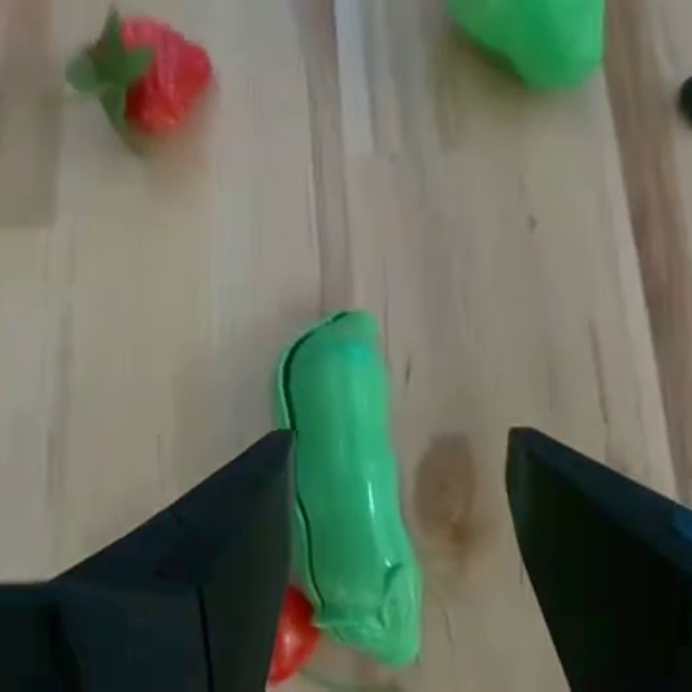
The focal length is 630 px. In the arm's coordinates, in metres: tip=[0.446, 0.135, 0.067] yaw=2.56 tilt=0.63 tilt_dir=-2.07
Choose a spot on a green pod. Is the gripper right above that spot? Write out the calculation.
Green pod: pixel (348, 479)
Spot straight below the gripper: (402, 480)
Error right in the picture ≈ -0.013 m
Error up in the picture ≈ -0.002 m
Picture right, in the arm's axes = (cos(yaw), sin(yaw)) = (cos(2.56), sin(2.56)) = (-0.836, 0.549)
Picture up, in the arm's axes = (-sin(yaw), cos(yaw)) = (-0.549, -0.836)
Move = error right * picture right + error up * picture up = -0.013 * (-0.836, 0.549) + (-0.002) * (-0.549, -0.836) = (0.012, -0.005) m
New position = tip + move = (0.446, 0.135) + (0.012, -0.005) = (0.458, 0.130) m
Distance to move = sqrt(0.012^2 + (-0.005)^2) = 0.013 m
Lined up (within 0.02 m)? 0.013 < 0.02, so yes
